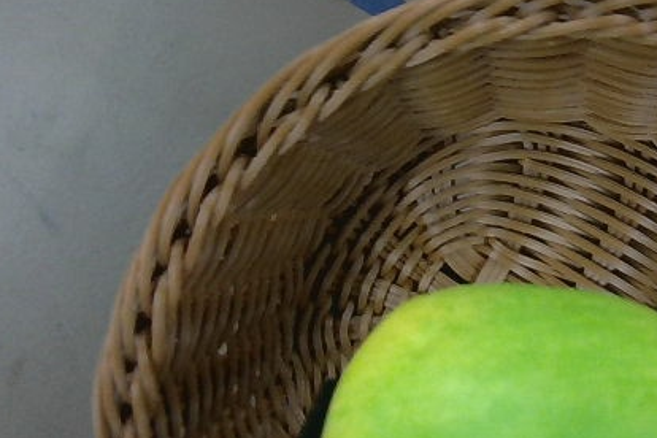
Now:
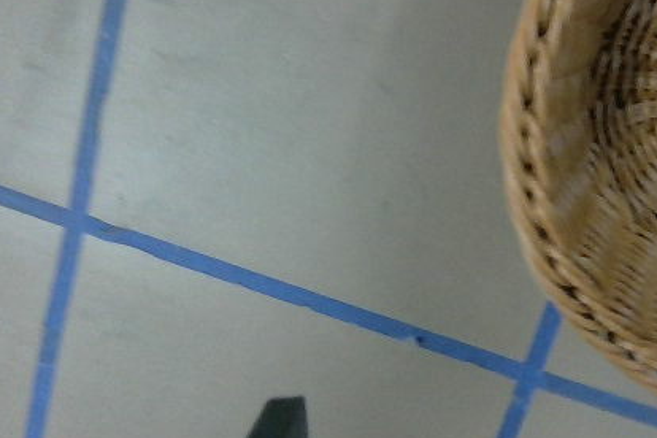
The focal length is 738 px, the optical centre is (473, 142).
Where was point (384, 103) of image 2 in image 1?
[45, 241]
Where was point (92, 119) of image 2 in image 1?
out of view
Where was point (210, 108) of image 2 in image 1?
out of view
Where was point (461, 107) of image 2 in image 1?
hidden
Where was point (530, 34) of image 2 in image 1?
[167, 229]
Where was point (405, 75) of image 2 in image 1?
[79, 210]
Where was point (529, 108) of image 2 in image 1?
[149, 328]
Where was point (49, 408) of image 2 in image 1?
out of view
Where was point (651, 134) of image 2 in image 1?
hidden
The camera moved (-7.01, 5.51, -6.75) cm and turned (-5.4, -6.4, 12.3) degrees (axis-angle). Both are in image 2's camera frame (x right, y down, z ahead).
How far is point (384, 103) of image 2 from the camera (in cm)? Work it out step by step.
Same point in image 1: (45, 241)
Lens distortion: small
With the camera's turn undone = (45, 241) rotated by (5.4, 6.4, -12.3) degrees = (174, 242)
Disparity in x = 174 - 384 = -210 px
Pixels from centre = 174 - 473 = -299 px
Depth = (focal length · move right - pixels from centre · move ahead) / disparity = (738 · (-7.01) - (-299) · (-6.75)) / (-210) = (-5173.38 - 2018.25) / (-210) = -7191.63 / (-210) = 34.2 cm
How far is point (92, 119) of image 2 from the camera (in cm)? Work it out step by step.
Same point in image 1: out of view, so can't triangulate
Depth by eye ≈ 35.3 cm
